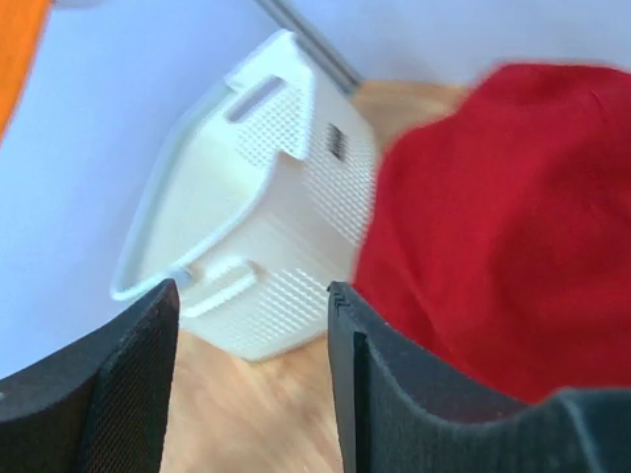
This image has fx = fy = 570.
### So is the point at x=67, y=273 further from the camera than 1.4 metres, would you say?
no

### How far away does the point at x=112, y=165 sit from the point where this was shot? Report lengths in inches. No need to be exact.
About 34 inches.

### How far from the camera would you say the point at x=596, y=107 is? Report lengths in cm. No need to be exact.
Roughly 22 centimetres.

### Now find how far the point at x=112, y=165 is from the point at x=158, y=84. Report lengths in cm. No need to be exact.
Just about 15 centimetres.

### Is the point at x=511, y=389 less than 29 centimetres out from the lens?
yes

